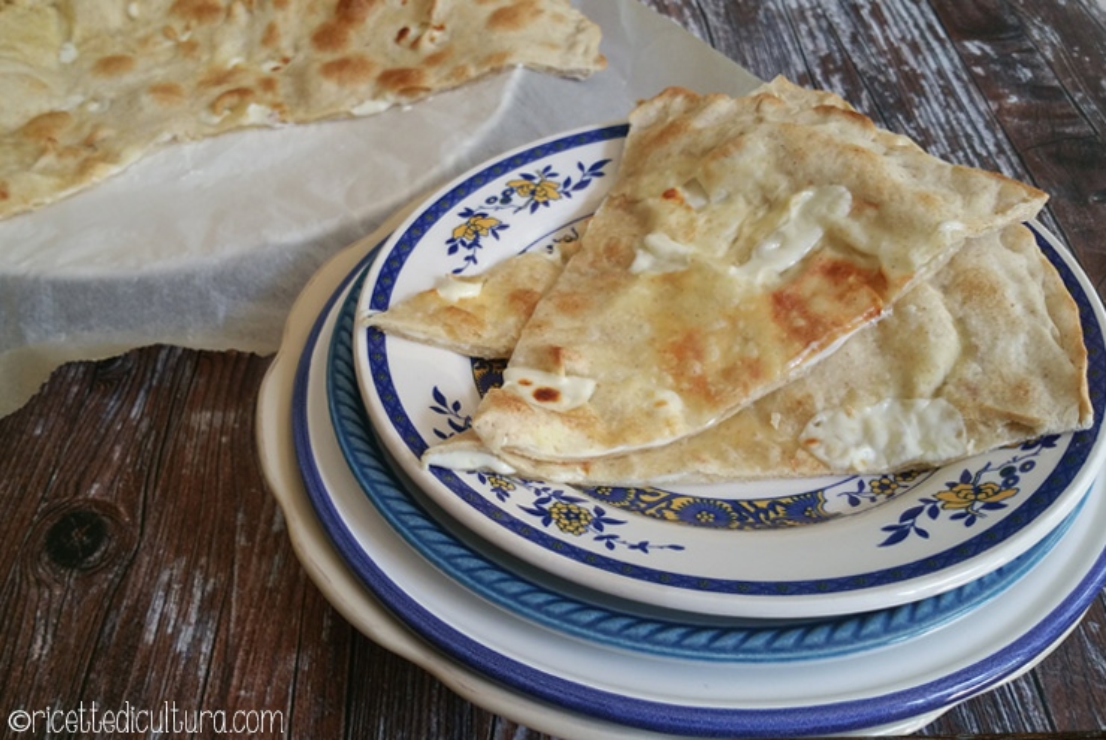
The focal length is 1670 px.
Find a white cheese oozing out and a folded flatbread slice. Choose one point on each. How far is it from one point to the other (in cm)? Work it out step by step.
White cheese oozing out: at (887, 435), depth ≈ 43.4 cm
Folded flatbread slice: at (885, 387), depth ≈ 44.2 cm
Gap in the image plane ≈ 1.2 cm
Depth gap = 44.2 - 43.4 = 0.8 cm
Total distance = sqrt(gap in the image plane^2 + depth gap^2) = sqrt(1.2^2 + 0.8^2) = 1.4 cm
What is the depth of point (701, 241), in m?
0.476
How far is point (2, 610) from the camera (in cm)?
49.2
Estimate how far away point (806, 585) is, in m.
0.394
